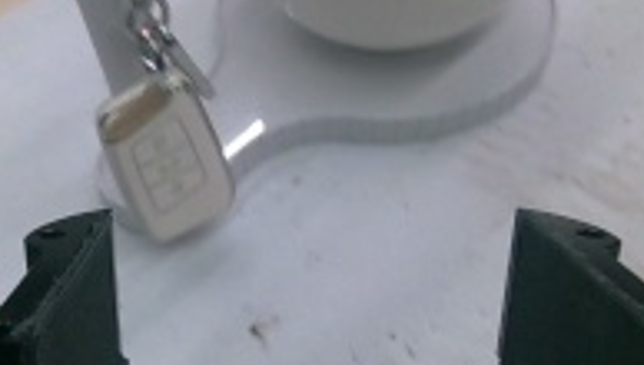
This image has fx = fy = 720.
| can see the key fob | Yes |
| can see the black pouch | No |
